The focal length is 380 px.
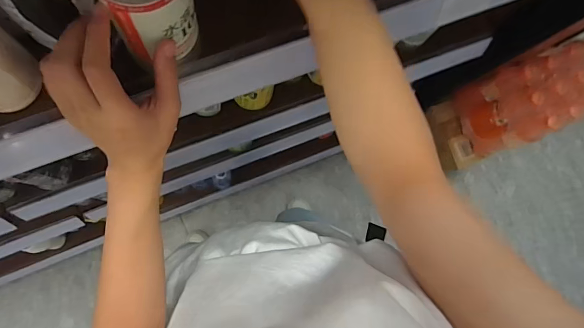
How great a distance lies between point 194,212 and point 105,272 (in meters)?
1.087

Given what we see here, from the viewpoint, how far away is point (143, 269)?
1.131ft

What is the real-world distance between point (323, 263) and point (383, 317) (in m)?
0.158

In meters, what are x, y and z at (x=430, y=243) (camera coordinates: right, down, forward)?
(0.098, 0.058, 0.277)

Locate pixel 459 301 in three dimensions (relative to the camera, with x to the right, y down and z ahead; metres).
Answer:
(0.105, 0.088, 0.244)

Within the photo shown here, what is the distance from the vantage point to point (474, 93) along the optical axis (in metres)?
1.010

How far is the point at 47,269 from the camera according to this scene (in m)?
1.317

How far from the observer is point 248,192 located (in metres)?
1.423

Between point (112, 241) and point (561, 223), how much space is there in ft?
5.980

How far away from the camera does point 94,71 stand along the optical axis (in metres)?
0.243

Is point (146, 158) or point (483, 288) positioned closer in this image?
point (483, 288)

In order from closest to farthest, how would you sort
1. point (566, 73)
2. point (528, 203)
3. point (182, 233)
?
point (566, 73), point (182, 233), point (528, 203)

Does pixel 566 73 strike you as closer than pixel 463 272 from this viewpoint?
No

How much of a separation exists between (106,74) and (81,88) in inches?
0.80

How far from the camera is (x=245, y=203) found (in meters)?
1.418

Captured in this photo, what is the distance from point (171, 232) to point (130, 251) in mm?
1125

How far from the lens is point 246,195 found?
4.667ft

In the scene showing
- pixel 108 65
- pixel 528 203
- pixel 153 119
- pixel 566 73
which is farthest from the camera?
pixel 528 203

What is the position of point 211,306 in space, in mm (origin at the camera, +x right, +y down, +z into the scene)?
(-69, 123, 313)

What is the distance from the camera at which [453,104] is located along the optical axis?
1.079 m

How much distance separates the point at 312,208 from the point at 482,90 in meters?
0.718

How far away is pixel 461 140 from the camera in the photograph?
1116 mm

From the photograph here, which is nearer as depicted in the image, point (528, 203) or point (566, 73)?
point (566, 73)
